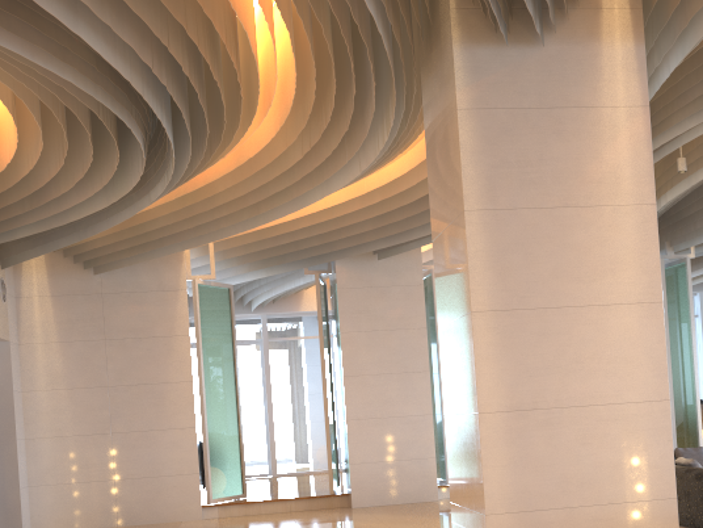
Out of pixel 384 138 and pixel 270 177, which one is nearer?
pixel 384 138

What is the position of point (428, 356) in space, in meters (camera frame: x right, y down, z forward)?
(1.10, 1.33, 16.74)

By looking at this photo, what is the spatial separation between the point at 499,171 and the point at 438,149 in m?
0.82

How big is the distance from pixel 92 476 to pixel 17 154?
19.2ft

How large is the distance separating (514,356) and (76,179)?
578 cm

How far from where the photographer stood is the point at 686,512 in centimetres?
1047

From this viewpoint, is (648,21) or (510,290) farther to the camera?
(648,21)

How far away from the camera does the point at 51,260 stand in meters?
16.7

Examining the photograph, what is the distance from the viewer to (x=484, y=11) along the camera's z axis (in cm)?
727

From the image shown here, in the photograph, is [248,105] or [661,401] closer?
[661,401]

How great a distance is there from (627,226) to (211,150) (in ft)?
15.9

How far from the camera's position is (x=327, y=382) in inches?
677

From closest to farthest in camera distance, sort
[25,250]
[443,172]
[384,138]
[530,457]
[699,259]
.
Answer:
1. [530,457]
2. [443,172]
3. [384,138]
4. [25,250]
5. [699,259]

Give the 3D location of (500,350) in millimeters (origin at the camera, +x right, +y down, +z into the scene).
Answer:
(913, 524, 7114)

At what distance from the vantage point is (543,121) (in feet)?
24.1

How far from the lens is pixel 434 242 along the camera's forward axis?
8329 millimetres

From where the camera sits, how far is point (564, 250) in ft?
23.7

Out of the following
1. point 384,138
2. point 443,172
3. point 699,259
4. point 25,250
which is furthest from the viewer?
point 699,259

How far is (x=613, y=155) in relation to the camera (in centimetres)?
735

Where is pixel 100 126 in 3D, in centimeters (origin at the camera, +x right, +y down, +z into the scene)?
(-229, -124, 1134)

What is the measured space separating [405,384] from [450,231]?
9150 mm

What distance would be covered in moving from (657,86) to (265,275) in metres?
10.3

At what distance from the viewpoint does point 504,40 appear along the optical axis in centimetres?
738
